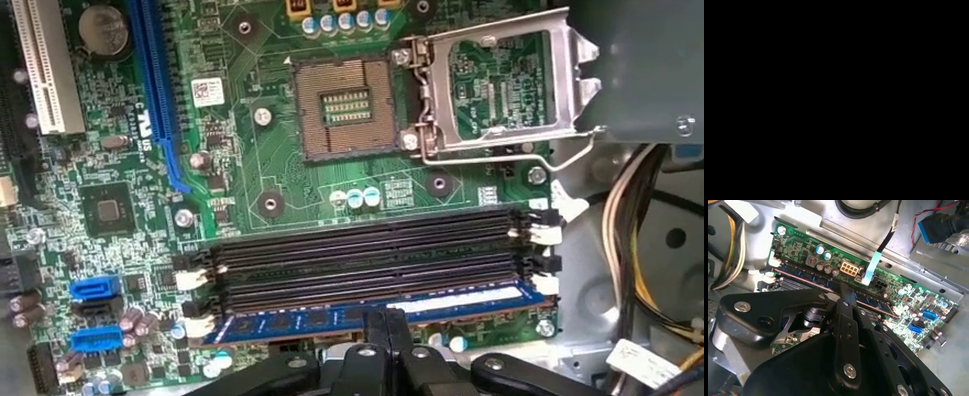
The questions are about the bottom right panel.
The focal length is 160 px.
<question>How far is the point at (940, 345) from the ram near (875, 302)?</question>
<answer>12.1cm</answer>
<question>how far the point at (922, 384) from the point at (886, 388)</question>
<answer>2.8cm</answer>
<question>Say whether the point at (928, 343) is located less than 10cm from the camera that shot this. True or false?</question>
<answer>False</answer>
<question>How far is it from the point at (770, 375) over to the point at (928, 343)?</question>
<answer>23.4cm</answer>
